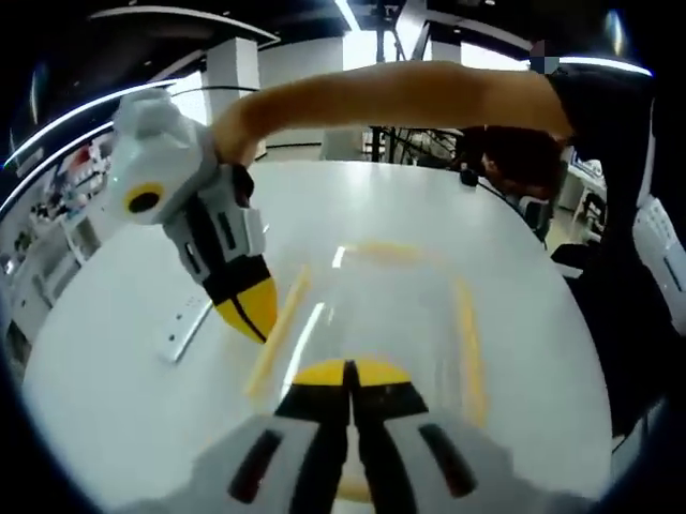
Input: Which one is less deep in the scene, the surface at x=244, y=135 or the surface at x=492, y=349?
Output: the surface at x=244, y=135
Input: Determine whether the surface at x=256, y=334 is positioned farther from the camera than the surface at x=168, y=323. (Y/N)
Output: N
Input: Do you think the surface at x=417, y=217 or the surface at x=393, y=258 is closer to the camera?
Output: the surface at x=393, y=258
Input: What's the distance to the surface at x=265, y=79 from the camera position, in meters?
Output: 3.449 meters
